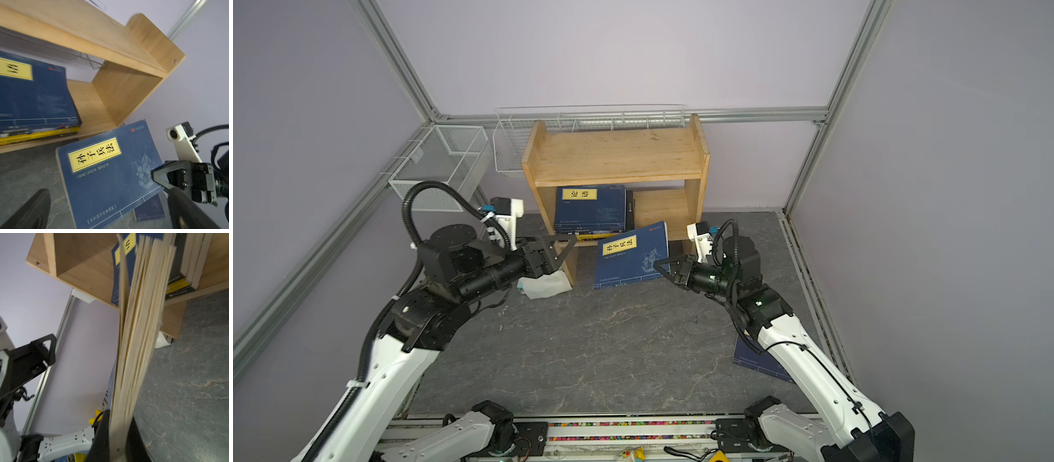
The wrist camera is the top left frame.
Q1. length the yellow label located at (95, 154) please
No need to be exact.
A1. Looks like 87 millimetres.

